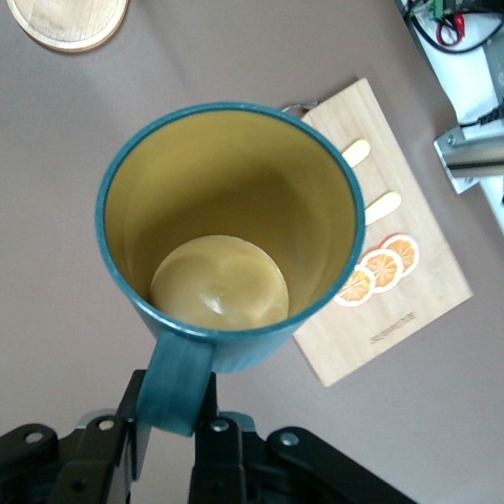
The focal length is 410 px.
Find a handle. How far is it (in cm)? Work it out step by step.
Position in the image: (175, 382)
Endpoints: (144, 374), (204, 391)
Span in the image = √((204 − 144)² + (391 − 374)²) = 62 px
Physical span ≈ 1.8 cm
Depth = focal length × physical span / span in the image = 410 × 1.8 / 62 = 11.9 cm
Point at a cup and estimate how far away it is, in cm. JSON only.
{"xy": [238, 170], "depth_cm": 16.5}
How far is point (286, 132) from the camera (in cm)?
14.0
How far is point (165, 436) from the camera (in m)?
0.559
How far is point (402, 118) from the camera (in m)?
0.525
